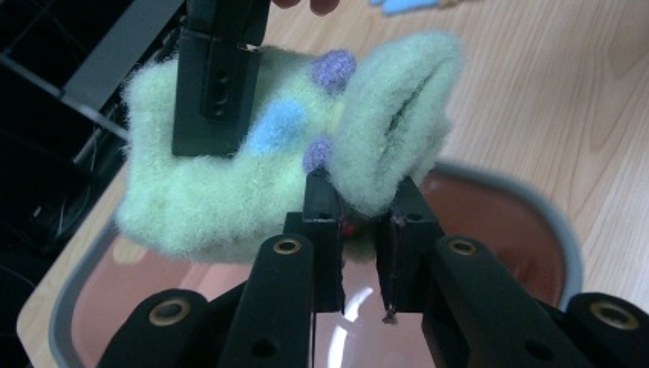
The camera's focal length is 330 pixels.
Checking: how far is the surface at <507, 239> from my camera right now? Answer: 19.0 centimetres
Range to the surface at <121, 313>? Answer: 25.5 centimetres
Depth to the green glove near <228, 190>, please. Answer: 10.0 centimetres
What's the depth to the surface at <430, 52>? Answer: 8.2 centimetres
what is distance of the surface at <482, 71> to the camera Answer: 26.5 centimetres
